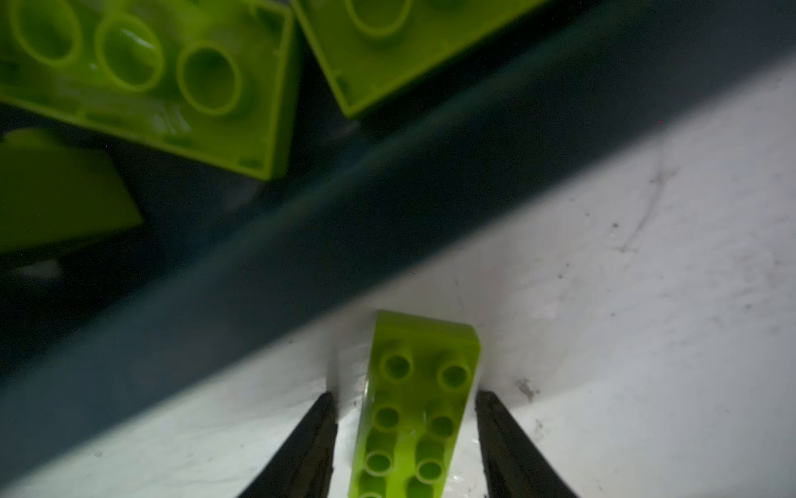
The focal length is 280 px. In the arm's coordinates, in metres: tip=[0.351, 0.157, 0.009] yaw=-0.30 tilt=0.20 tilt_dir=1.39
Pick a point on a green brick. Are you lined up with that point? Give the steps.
Green brick: at (424, 357)
Where the gripper would land: (400, 406)
Offset right in the picture ≈ 0.006 m
Offset up in the picture ≈ 0.024 m
Picture right, in the arm's axes = (cos(yaw), sin(yaw)) = (cos(-0.30), sin(-0.30)) = (0.955, -0.296)
Picture up, in the arm's axes = (-sin(yaw), cos(yaw)) = (0.296, 0.955)
Move = offset right × picture right + offset up × picture up = 0.006 × (0.955, -0.296) + 0.024 × (0.296, 0.955) = (0.013, 0.021) m
Target = tip + move = (0.351, 0.157) + (0.013, 0.021) = (0.364, 0.178) m
Length of the move = √(0.013² + 0.021²) = 0.025 m
Lined up (within 0.02 m)? 0.025 ≥ 0.02, so no
